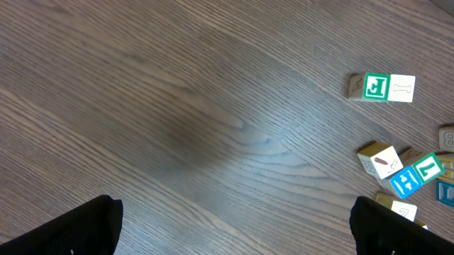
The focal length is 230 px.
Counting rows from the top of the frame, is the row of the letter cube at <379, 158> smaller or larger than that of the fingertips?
smaller

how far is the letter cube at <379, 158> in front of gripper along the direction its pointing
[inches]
6.2 in

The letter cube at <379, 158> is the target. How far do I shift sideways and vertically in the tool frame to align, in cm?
right 17.9 cm, down 7.9 cm

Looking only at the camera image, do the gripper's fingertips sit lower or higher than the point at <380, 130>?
lower

